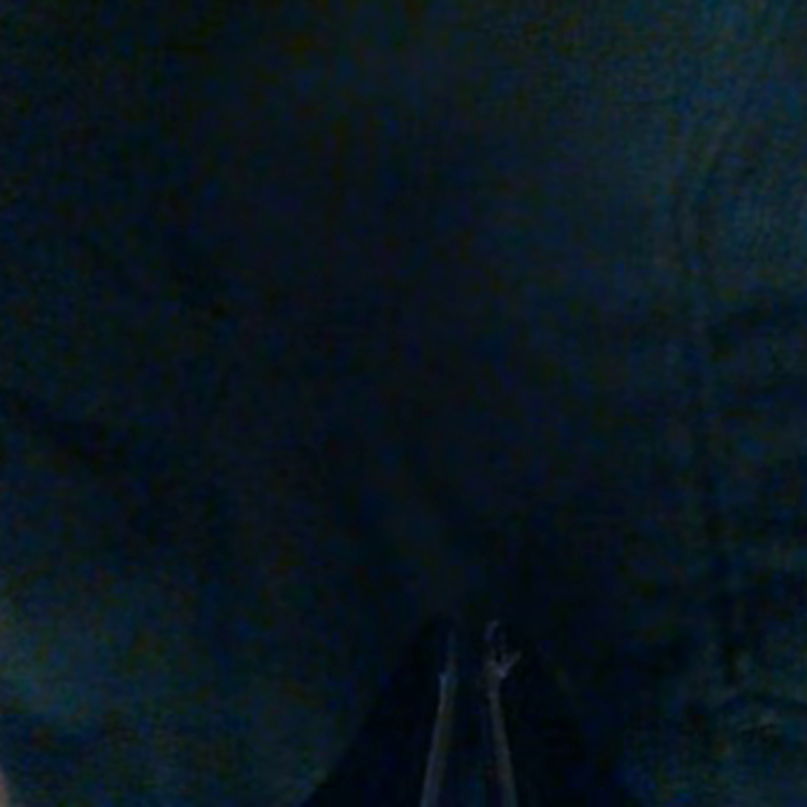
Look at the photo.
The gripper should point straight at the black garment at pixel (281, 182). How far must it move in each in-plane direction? 4.8 centimeters to the left and 3.7 centimeters up
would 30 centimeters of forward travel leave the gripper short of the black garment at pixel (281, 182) No
